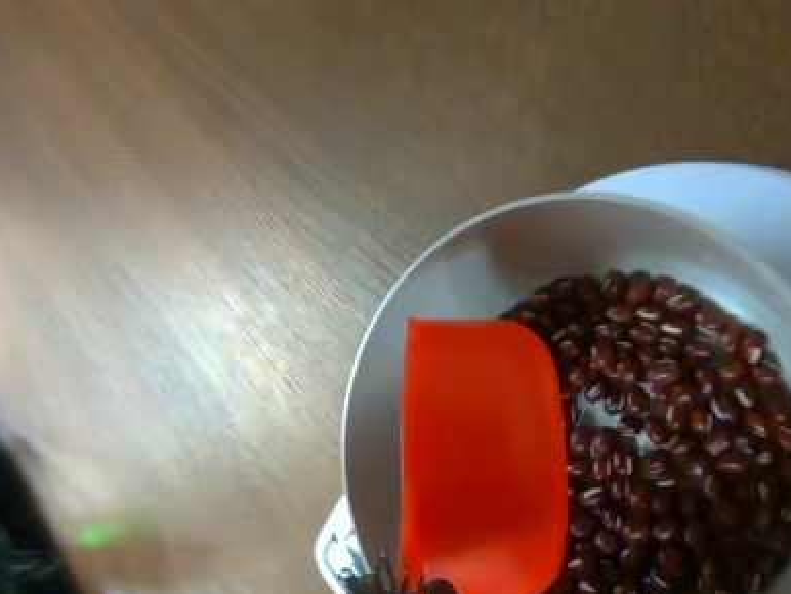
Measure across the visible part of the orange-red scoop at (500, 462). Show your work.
True size: about 2.7 cm
Opposite edges: (401, 461), (563, 463)
Size in pixels = sqrt((563 - 401)^2 + (463 - 461)^2) = 162 px
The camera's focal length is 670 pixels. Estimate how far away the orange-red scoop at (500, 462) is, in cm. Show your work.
Distance = focal length * true size / size in pixels = 670 * 2.7 / 162 = 11.2 cm
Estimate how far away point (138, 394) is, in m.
0.393
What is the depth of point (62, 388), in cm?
44.7
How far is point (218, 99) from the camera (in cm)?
34.5
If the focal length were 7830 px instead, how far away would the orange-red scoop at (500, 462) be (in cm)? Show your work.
Distance = focal length * true size / size in pixels = 7830 * 2.7 / 162 = 130.5 cm
